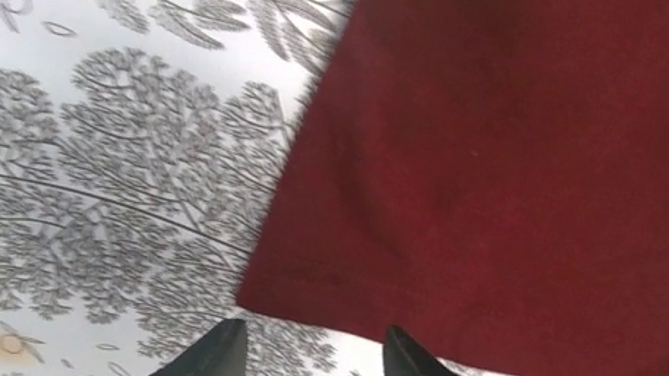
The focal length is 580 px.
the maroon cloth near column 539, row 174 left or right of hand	right
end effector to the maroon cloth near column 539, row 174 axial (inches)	1.6
